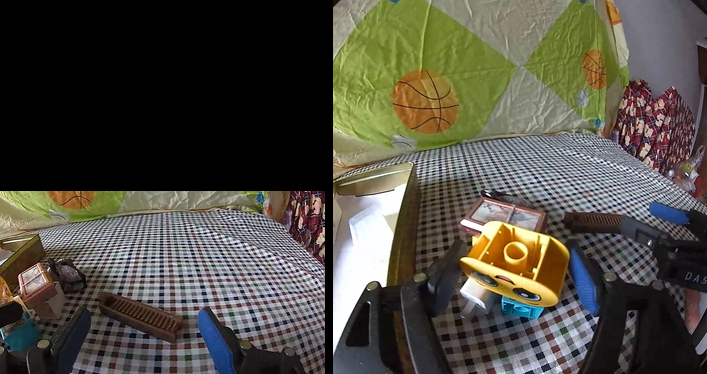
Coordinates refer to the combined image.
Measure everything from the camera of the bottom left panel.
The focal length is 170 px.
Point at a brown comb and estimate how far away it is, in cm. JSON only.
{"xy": [141, 318], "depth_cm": 16.3}
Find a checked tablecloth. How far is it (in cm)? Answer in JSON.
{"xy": [196, 267], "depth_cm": 25.0}
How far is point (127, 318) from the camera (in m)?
0.17
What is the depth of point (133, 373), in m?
0.12
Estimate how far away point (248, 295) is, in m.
0.19
